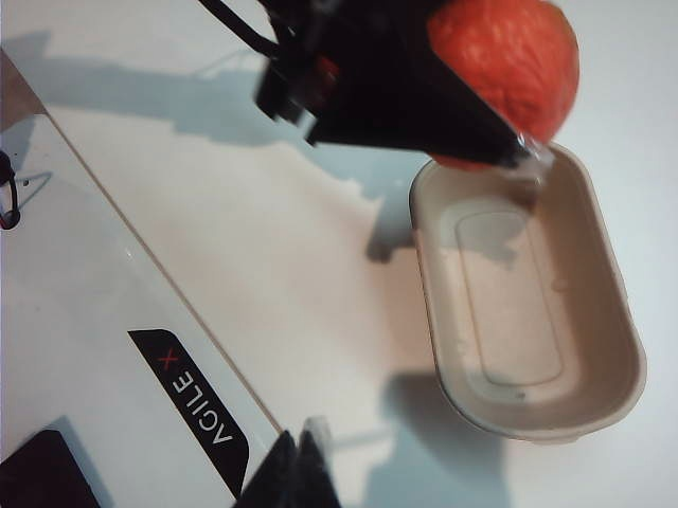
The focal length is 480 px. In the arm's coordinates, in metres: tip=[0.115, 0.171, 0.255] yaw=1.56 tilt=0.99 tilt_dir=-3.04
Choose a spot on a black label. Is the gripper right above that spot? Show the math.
Black label: pixel (202, 402)
Going straight down, the gripper lands at: (393, 463)
Error right in the image ≈ -0.135 m
Error up in the image ≈ 0.038 m
Image right, in the arm's axes = (cos(yaw), sin(yaw)) = (cos(1.56), sin(1.56)) = (0.011, 1.000)
Image up, in the arm's axes = (-sin(yaw), cos(yaw)) = (-1.000, 0.011)
Move = error right × image right + error up × image up = -0.135 × (0.011, 1.000) + 0.038 × (-1.000, 0.011) = (-0.039, -0.135) m
Goal = tip + move = (0.115, 0.171) + (-0.039, -0.135) = (0.076, 0.036) m
Length of the move = √((-0.039)² + (-0.135)²) = 0.141 m
Lined up (within 0.02 m)? 0.141 ≥ 0.02, so no
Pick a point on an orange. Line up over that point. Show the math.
Orange: pixel (509, 58)
Going straight down, the gripper lands at: (393, 463)
Error right in the image ≈ 0.060 m
Error up in the image ≈ 0.135 m
Image right, in the arm's axes = (cos(yaw), sin(yaw)) = (cos(1.56), sin(1.56)) = (0.011, 1.000)
Image up, in the arm's axes = (-sin(yaw), cos(yaw)) = (-1.000, 0.011)
Move = error right × image right + error up × image up = 0.060 × (0.011, 1.000) + 0.135 × (-1.000, 0.011) = (-0.134, 0.061) m
Goal = tip + move = (0.115, 0.171) + (-0.134, 0.061) = (-0.019, 0.232) m
Length of the move = √((-0.134)² + 0.061²) = 0.147 m
Lined up before moving (within 0.02 m)? 0.147 ≥ 0.02, so no
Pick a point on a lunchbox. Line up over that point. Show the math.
Lunchbox: pixel (627, 319)
Going straight down, the gripper lands at: (393, 463)
Error right in the image ≈ 0.136 m
Error up in the image ≈ 0.076 m
Image right, in the arm's axes = (cos(yaw), sin(yaw)) = (cos(1.56), sin(1.56)) = (0.011, 1.000)
Image up, in the arm's axes = (-sin(yaw), cos(yaw)) = (-1.000, 0.011)
Move = error right × image right + error up × image up = 0.136 × (0.011, 1.000) + 0.076 × (-1.000, 0.011) = (-0.075, 0.137) m
Goal = tip + move = (0.115, 0.171) + (-0.075, 0.137) = (0.040, 0.308) m
Length of the move = √((-0.075)² + 0.137²) = 0.156 m
Lined up before moving (within 0.02 m)? 0.156 ≥ 0.02, so no
